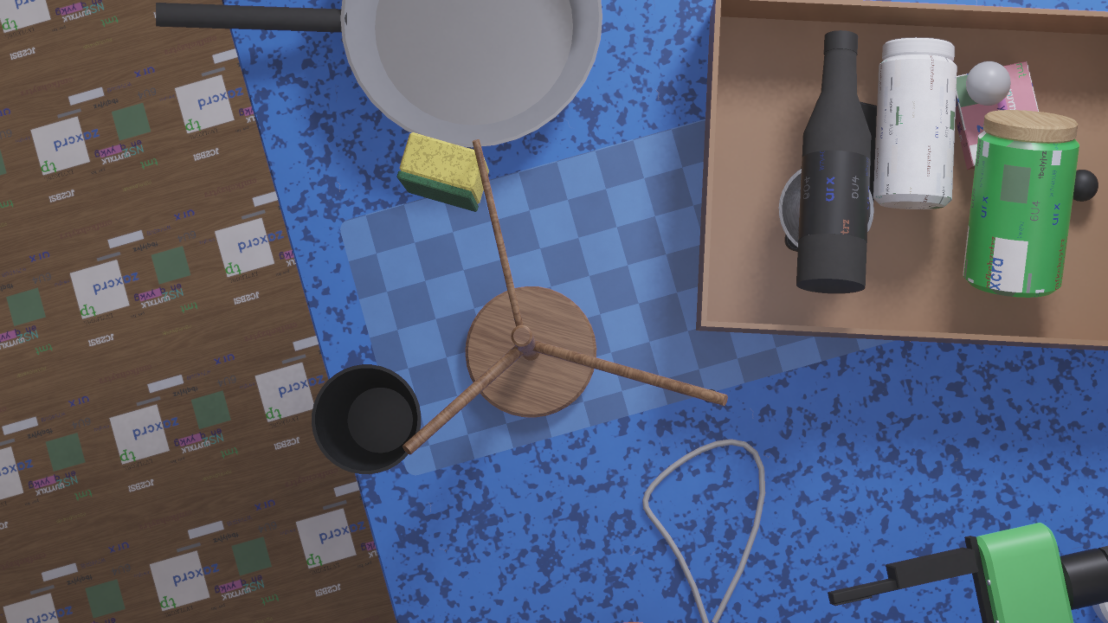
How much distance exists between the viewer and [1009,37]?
175.7cm

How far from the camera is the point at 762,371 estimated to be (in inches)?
68.64

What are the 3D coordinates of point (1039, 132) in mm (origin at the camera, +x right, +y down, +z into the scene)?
(419, -154, 1623)

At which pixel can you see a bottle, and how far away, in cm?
(835, 178), 163.7 cm

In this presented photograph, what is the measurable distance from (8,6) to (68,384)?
1.786 ft

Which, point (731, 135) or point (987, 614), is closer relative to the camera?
point (987, 614)

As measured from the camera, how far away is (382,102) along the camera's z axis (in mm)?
1725

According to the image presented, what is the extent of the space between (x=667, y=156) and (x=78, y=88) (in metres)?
1.203

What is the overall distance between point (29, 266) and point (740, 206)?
1275 millimetres

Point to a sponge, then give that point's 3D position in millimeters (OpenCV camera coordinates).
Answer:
(441, 172), at (-86, -106, 1434)

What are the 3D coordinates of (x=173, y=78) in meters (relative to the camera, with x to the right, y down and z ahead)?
(-0.537, -0.330, 2.657)

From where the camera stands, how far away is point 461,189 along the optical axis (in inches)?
56.45

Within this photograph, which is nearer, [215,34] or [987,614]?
[987,614]

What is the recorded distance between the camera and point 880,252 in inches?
68.74

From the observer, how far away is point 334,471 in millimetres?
2620

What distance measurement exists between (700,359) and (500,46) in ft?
1.140

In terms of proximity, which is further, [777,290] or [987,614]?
[777,290]

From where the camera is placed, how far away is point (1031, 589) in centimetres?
154.5

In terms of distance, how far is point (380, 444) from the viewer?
64.45 inches
